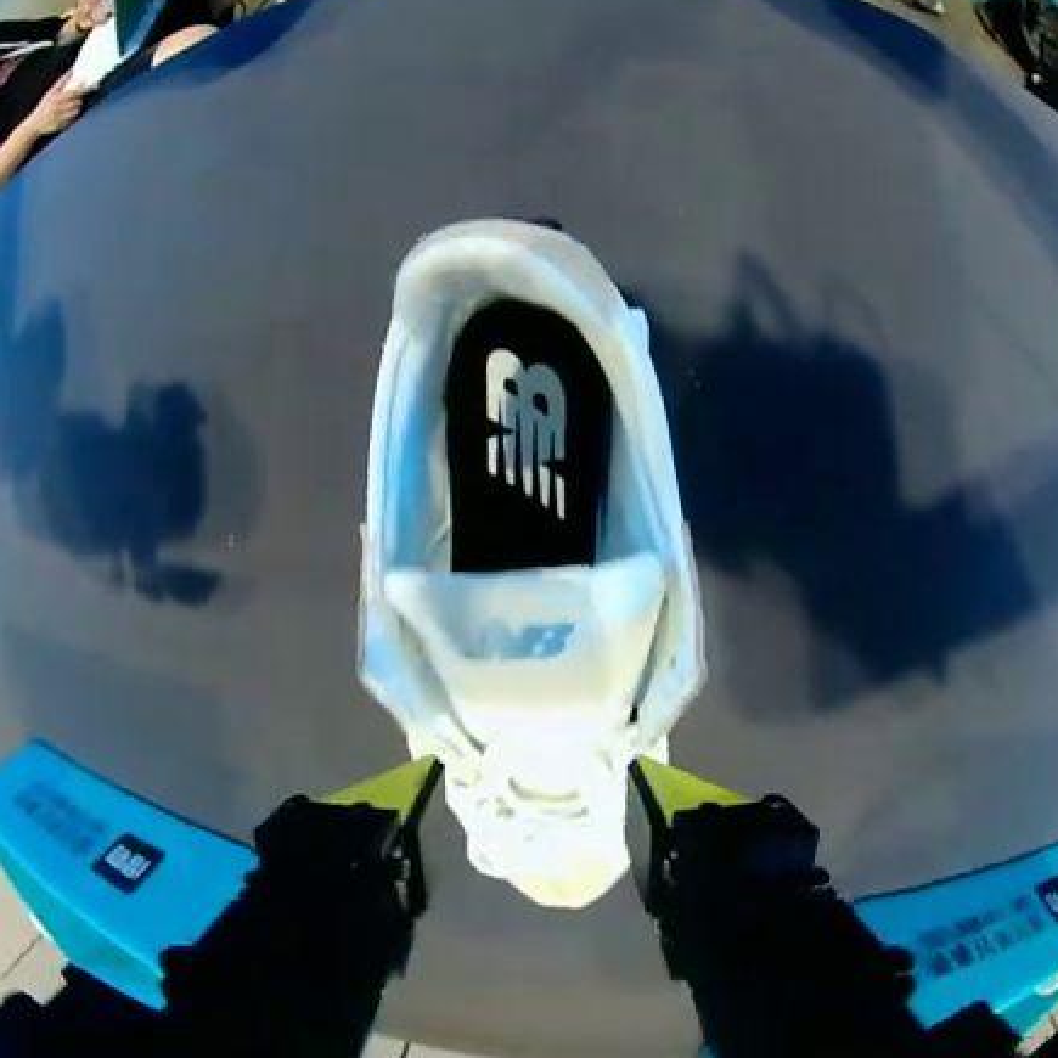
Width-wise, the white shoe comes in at 3.6 inches.
